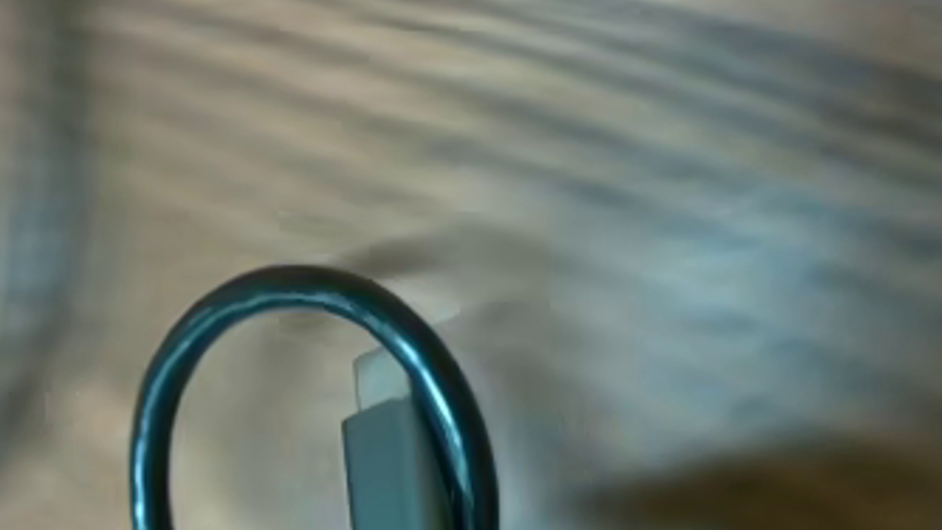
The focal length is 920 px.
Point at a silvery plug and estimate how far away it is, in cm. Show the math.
Pixel: (399, 506)
Edges: (351, 513), (455, 502)
Span in pixels = √((455 − 351)² + (513 − 502)²) = 105 px
Real span ≈ 1.0 cm
Depth = focal length × real span / span in pixels = 920 × 1.0 / 105 = 8.8 cm
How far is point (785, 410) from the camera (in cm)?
10.7
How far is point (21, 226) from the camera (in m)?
0.16
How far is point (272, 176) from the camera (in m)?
0.13
